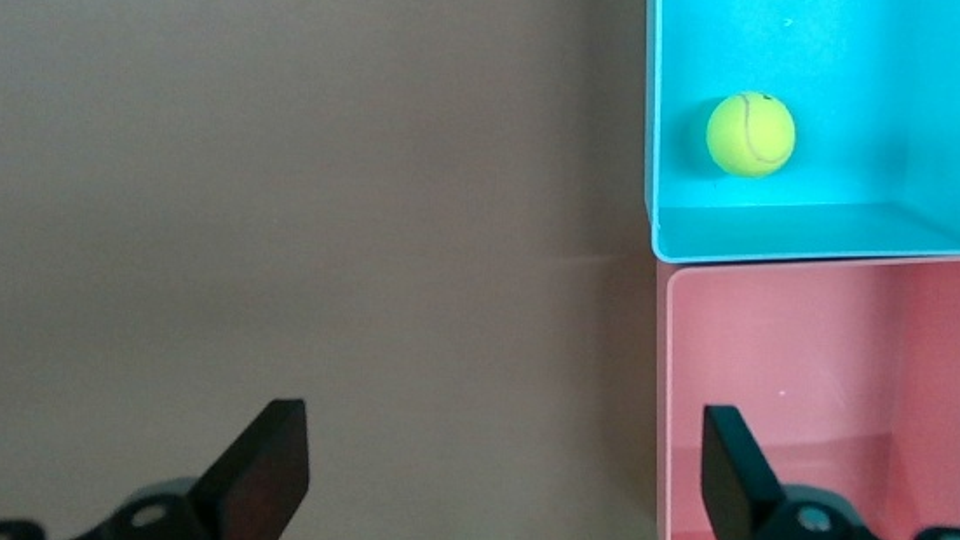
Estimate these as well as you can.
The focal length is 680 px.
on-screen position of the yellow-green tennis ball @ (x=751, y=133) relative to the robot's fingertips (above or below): Above.
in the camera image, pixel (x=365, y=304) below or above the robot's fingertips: Above.
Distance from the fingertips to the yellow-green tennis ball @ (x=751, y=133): 37.4 centimetres.
